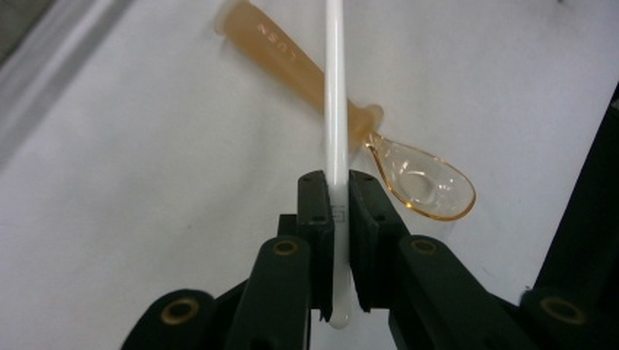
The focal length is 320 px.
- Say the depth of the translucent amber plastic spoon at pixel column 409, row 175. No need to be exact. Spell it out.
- fourteen centimetres
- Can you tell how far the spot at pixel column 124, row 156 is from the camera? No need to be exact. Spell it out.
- thirteen centimetres
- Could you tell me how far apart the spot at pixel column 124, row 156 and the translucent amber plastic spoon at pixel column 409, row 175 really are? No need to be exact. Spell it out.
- twelve centimetres
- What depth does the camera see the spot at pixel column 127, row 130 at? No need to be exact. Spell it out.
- thirteen centimetres
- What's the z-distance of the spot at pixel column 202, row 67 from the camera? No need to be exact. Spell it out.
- fourteen centimetres
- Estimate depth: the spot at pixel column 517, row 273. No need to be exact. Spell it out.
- fourteen centimetres
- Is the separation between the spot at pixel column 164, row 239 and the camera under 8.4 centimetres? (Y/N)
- N
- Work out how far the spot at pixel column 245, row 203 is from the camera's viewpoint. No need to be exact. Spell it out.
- thirteen centimetres
